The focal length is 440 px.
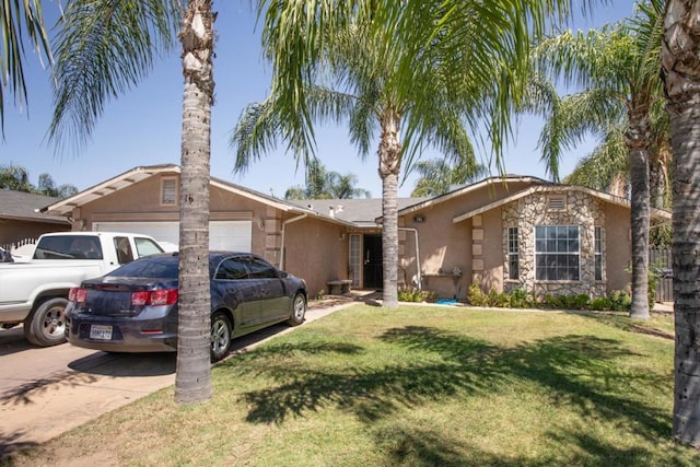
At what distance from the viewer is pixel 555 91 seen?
12977mm

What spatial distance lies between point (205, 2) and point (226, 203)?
9709 millimetres

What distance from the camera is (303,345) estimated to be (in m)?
7.89

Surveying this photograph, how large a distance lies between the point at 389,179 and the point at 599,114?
6300 millimetres

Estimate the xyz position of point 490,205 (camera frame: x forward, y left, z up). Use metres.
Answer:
(14.46, -4.65, 0.94)

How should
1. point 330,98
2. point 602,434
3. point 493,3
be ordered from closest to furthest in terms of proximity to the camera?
1. point 493,3
2. point 602,434
3. point 330,98

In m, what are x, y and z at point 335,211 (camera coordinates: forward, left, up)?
(22.09, 0.75, 1.11)

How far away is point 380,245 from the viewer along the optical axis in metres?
20.8

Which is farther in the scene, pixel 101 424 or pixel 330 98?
pixel 330 98

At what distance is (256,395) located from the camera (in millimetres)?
5230

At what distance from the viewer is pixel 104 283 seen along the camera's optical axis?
6379 mm

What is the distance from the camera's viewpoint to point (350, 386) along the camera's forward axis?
5.53 m

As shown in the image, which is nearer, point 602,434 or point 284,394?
point 602,434

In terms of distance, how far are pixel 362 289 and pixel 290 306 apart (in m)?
10.9

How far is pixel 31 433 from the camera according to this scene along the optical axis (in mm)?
4305

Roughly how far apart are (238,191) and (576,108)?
10318mm

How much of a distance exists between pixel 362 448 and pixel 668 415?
3351 millimetres

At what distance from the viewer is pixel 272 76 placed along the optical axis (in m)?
4.30

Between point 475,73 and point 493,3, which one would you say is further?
point 475,73

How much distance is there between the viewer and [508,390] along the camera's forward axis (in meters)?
5.41

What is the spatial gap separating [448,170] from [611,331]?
38.3 feet

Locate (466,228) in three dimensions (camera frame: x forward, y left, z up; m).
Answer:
(15.78, -4.21, 0.20)

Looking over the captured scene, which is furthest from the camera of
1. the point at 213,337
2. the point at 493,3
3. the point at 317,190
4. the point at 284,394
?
the point at 317,190
